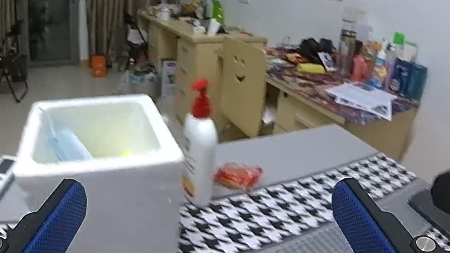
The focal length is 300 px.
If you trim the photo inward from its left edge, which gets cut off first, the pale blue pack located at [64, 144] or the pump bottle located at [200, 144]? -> The pale blue pack.
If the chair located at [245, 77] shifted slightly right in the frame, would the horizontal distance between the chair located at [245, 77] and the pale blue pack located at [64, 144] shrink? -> No.
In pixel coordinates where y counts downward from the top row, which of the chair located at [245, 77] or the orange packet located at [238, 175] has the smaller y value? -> The chair.
